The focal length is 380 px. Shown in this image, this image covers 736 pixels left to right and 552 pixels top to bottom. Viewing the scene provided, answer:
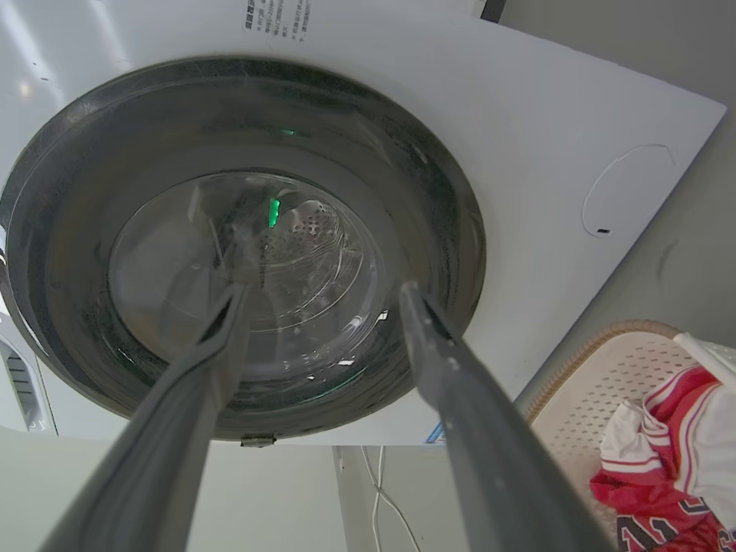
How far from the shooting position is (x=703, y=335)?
453mm

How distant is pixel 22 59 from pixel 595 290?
2.207 ft

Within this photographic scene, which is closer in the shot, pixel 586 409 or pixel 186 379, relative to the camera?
pixel 186 379

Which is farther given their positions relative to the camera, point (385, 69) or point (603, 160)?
point (603, 160)

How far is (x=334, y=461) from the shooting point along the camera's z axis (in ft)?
4.842

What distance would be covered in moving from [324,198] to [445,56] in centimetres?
15.9

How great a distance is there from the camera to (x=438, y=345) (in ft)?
0.307

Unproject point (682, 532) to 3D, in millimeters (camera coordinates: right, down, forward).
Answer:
(324, 265, 410)

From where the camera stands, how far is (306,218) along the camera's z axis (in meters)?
0.405

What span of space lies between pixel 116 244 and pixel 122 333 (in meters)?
0.128

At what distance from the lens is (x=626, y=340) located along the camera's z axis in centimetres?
39.0

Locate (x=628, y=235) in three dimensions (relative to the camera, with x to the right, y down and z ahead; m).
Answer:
(0.322, -0.051, 0.506)

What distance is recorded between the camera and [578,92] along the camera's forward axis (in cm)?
38.1

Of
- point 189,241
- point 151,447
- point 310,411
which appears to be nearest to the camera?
point 151,447

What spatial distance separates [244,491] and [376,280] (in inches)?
47.71

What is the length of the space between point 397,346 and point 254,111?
0.313 m

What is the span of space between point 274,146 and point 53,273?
242 mm

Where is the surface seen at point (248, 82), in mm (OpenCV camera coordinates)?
(-87, -141, 264)

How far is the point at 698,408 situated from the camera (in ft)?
1.305

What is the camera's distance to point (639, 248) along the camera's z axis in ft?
1.733

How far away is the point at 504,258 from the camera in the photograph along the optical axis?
474 millimetres

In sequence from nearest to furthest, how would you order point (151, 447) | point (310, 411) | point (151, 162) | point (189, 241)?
1. point (151, 447)
2. point (151, 162)
3. point (189, 241)
4. point (310, 411)

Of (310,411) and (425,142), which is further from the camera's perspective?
(310,411)
